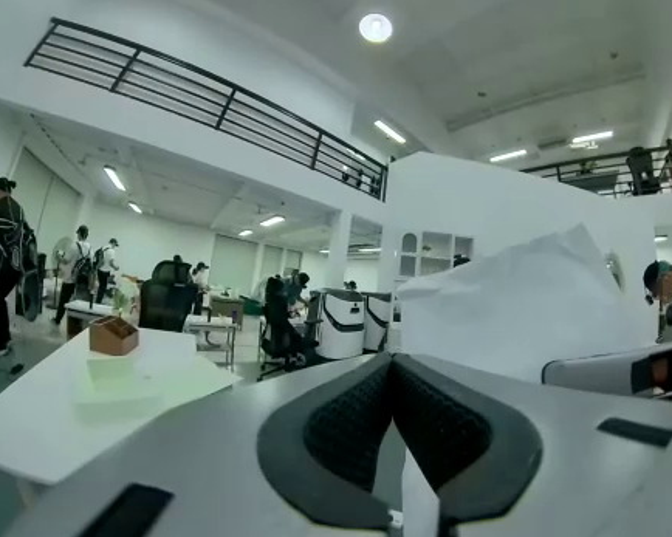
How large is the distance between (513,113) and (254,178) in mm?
6520

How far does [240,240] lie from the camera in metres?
6.13

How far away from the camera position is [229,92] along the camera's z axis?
2765mm

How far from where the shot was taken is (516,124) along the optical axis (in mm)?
4527

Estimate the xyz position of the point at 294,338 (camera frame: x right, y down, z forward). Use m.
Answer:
(-0.444, 0.738, 2.499)

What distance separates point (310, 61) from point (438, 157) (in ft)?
9.55

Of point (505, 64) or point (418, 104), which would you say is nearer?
point (505, 64)

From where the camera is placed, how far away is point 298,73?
3.40m

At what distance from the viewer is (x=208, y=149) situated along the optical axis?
2.58m

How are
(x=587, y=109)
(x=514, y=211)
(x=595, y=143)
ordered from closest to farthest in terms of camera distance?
(x=514, y=211) → (x=587, y=109) → (x=595, y=143)

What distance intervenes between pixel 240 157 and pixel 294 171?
78.6 centimetres

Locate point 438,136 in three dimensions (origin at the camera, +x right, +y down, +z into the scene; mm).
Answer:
(2738, -3654, 5382)

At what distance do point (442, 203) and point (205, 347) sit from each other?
150.19 inches

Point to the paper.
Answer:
[521, 300]

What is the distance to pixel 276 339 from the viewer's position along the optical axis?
2434 millimetres

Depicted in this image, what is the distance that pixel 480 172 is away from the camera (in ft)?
8.67

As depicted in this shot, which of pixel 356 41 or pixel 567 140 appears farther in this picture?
pixel 567 140

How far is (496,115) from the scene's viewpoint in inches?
178.12
